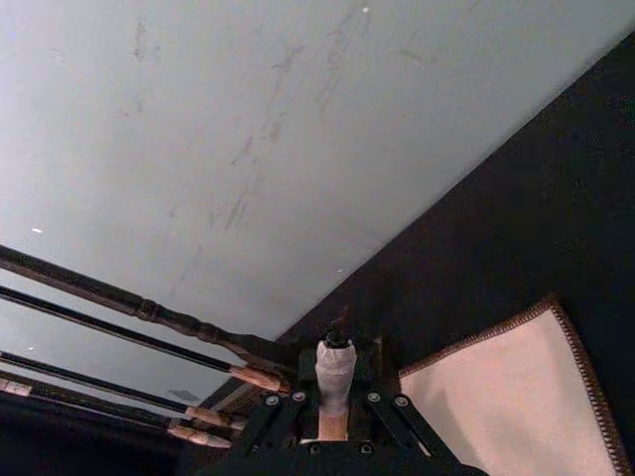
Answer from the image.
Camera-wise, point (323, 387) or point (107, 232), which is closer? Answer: That would be point (323, 387).
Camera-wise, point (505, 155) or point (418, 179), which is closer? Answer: That would be point (505, 155).
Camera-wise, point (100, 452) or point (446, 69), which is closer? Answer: That would be point (446, 69).
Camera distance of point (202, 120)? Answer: It's 34.2 centimetres away.
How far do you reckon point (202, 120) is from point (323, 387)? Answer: Estimated: 27.5 centimetres.
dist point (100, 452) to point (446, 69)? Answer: ~112.7 centimetres
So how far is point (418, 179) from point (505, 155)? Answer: roughly 8.1 centimetres
